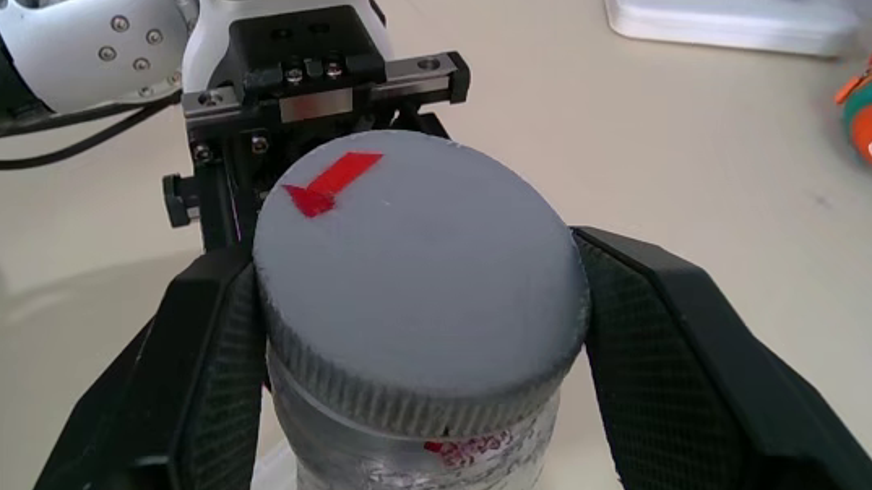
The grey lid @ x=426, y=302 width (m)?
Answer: I'd put it at 0.045 metres.
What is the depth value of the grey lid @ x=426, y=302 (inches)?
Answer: The camera is 3.3 inches from the grey lid @ x=426, y=302.
